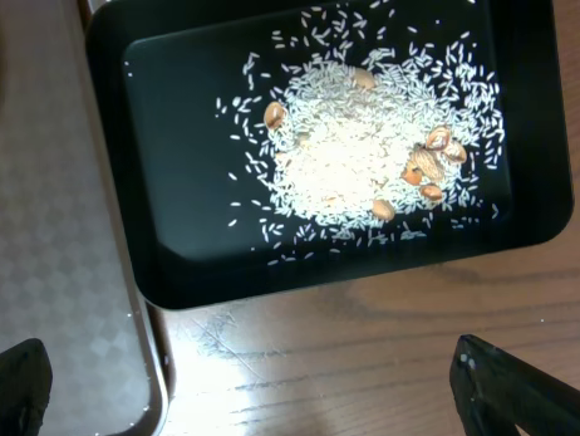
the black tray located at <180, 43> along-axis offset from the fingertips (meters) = 0.225
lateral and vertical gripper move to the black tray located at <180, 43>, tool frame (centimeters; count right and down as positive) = -4.3, -6.8
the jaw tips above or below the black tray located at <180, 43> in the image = below
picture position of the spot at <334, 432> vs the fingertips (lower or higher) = lower
